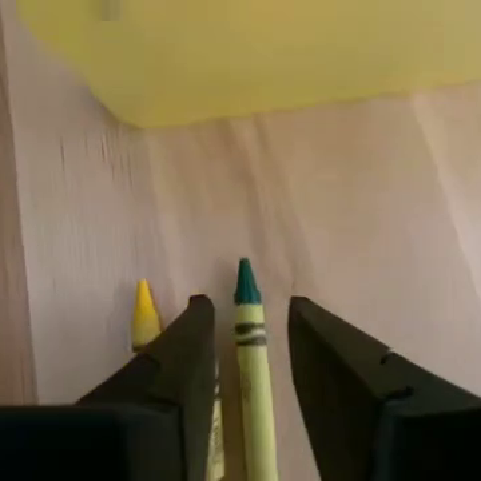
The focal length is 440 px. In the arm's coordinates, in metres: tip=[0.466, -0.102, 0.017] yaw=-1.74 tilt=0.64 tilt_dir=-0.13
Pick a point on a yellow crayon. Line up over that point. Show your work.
Yellow crayon: at (144, 317)
Going straight down, the gripper lands at: (256, 319)
Gap right in the picture ~ -0.032 m
Gap up in the picture ~ 0.002 m
Picture right, in the arm's axes = (cos(yaw), sin(yaw)) = (cos(-1.74), sin(-1.74)) = (-0.168, -0.986)
Picture up, in the arm's axes = (-sin(yaw), cos(yaw)) = (0.986, -0.168)
Move = gap right * picture right + gap up * picture up = -0.032 * (-0.168, -0.986) + 0.002 * (0.986, -0.168) = (0.007, 0.031) m
Target = tip + move = (0.466, -0.102) + (0.007, 0.031) = (0.473, -0.071) m
Length of the move = sqrt(0.007**2 + 0.031**2) = 0.032 m
Already lined up (within 0.02 m)? 0.032 >= 0.02, so no
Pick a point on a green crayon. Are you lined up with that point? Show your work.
Green crayon: at (249, 350)
Going straight down, the gripper lands at: (256, 319)
Gap right in the picture ~ -0.002 m
Gap up in the picture ~ -0.008 m
Picture right, in the arm's axes = (cos(yaw), sin(yaw)) = (cos(-1.74), sin(-1.74)) = (-0.168, -0.986)
Picture up, in the arm's axes = (-sin(yaw), cos(yaw)) = (0.986, -0.168)
Move = gap right * picture right + gap up * picture up = -0.002 * (-0.168, -0.986) + (-0.008) * (0.986, -0.168) = (-0.008, 0.003) m
Target = tip + move = (0.466, -0.102) + (-0.008, 0.003) = (0.458, -0.099) m
Length of the move = sqrt((-0.008)**2 + 0.003**2) = 0.009 m
Lined up (within 0.02 m)? 0.009 < 0.02, so yes
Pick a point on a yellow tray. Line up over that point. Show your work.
Yellow tray: at (342, 47)
Going straight down, the gripper lands at: (256, 319)
Gap right in the picture ~ 0.023 m
Gap up in the picture ~ 0.069 m
Picture right, in the arm's axes = (cos(yaw), sin(yaw)) = (cos(-1.74), sin(-1.74)) = (-0.168, -0.986)
Picture up, in the arm's axes = (-sin(yaw), cos(yaw)) = (0.986, -0.168)
Move = gap right * picture right + gap up * picture up = 0.023 * (-0.168, -0.986) + 0.069 * (0.986, -0.168) = (0.064, -0.034) m
Target = tip + move = (0.466, -0.102) + (0.064, -0.034) = (0.530, -0.136) m
Length of the move = sqrt(0.064**2 + (-0.034)**2) = 0.072 m
Already lined up (within 0.02 m)? 0.072 >= 0.02, so no
